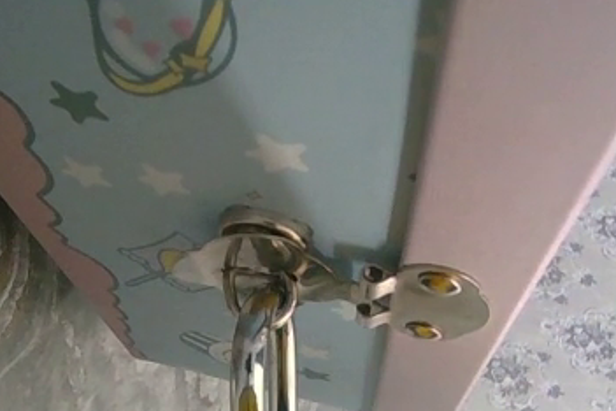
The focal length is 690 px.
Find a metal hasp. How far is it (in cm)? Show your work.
Position in the image: (427, 301)
Endpoints: (199, 253), (480, 293)
Size in the image = √((480 - 199)² + (293 - 253)²) = 284 px
Physical size ≈ 3.6 cm
Depth = focal length × physical size / size in the image = 690 × 3.6 / 284 = 8.7 cm
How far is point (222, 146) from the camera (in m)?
0.072
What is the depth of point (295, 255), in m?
0.084
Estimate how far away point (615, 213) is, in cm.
69.3
